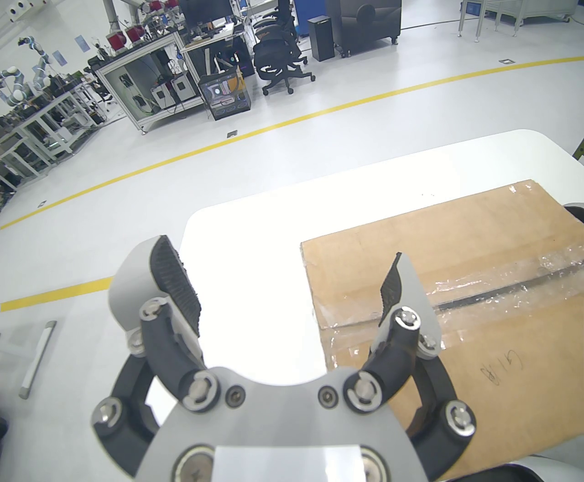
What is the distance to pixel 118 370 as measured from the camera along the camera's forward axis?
1071mm

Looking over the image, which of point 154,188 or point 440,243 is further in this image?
point 154,188

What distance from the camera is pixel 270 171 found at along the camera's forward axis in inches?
67.23

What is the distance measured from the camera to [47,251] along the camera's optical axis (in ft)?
6.28

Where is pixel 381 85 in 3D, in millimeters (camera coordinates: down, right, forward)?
(-1580, 970, 2096)

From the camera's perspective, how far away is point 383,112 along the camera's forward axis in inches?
71.08

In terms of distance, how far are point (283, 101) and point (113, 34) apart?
7.398 ft

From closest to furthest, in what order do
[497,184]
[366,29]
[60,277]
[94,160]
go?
[497,184] < [60,277] < [366,29] < [94,160]

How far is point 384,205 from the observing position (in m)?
0.50

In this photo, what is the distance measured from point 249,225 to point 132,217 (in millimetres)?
1788

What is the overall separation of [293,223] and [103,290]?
1.59 metres

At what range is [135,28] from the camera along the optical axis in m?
2.67

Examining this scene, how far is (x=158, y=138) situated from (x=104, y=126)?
2219mm

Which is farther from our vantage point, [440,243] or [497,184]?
[497,184]

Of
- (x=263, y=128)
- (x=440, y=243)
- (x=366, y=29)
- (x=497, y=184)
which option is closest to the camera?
(x=440, y=243)

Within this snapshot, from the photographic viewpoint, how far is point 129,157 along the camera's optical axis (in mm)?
2635

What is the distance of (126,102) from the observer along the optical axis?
2706mm

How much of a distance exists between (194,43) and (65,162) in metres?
2.93

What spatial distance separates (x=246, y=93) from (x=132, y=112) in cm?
164.0

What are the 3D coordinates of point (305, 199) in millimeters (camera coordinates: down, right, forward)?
(-115, 53, 571)

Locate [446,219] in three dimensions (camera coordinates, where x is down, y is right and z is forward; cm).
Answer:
(-2.6, 17.9, 23.5)

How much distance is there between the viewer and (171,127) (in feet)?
9.31

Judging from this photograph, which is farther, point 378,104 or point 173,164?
point 173,164
